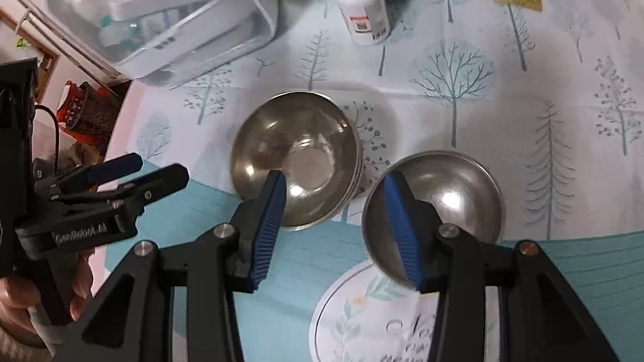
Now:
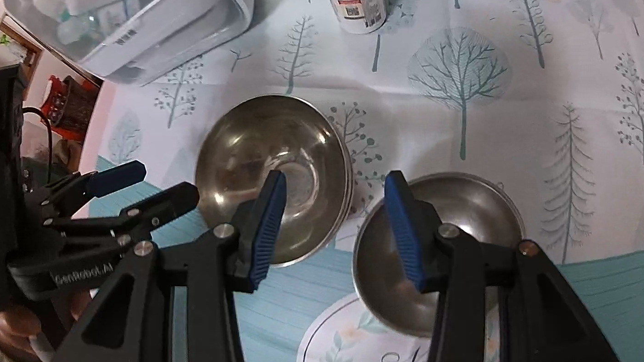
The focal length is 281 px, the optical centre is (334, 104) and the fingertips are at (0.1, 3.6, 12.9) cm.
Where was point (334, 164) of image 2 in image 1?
[349, 148]
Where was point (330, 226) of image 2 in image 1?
[340, 198]
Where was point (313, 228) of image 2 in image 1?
[325, 201]
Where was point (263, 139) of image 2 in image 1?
[290, 127]
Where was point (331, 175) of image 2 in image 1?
[346, 157]
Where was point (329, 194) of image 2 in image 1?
[342, 173]
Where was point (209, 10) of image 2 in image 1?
[240, 23]
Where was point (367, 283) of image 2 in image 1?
[377, 246]
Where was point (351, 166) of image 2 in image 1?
[361, 152]
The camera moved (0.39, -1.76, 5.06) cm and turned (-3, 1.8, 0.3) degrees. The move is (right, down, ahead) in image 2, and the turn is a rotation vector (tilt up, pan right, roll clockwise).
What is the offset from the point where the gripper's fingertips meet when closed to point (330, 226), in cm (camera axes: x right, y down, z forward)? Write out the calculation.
Same point in image 1: (340, 198)
Lens distortion: too large to triangulate
Depth ~ 16.1 cm
Right of the camera ~ -0.3 cm
Down from the camera ~ 7.5 cm
From the fingertips = (right, down, depth) - fingertips = (-0.3, 7.5, 16.1) - (0.1, 3.6, 12.9) = (-0.4, 3.9, 3.2) cm
Is that point where the fingertips would close? no
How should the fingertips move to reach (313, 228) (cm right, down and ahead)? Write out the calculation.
Same point in image 1: (325, 201)
Lens distortion: too large to triangulate
Depth ~ 16.9 cm
Right of the camera ~ -1.4 cm
Down from the camera ~ 8.0 cm
From the fingertips = (right, down, depth) - fingertips = (-1.4, 8.0, 16.9) - (0.1, 3.6, 12.9) = (-1.5, 4.4, 4.0) cm
Is that point where the fingertips would close? no
